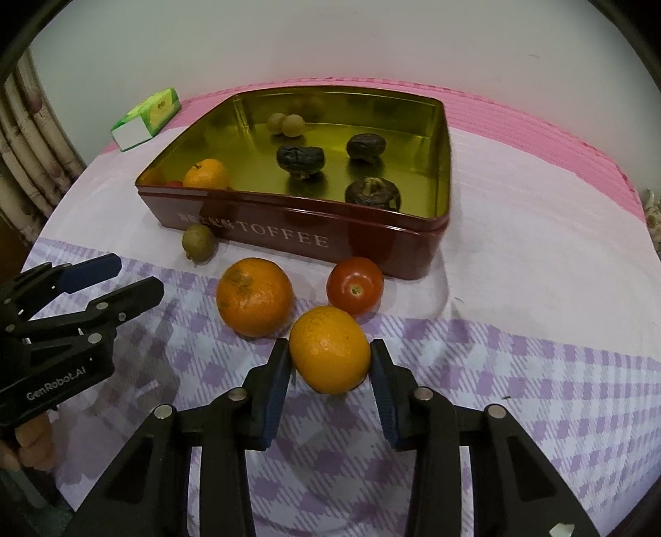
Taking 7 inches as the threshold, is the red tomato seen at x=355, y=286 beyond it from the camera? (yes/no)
No.
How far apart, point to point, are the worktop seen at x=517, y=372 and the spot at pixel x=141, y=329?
9.9 inches.
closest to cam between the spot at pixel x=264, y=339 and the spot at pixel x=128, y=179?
The spot at pixel x=264, y=339.
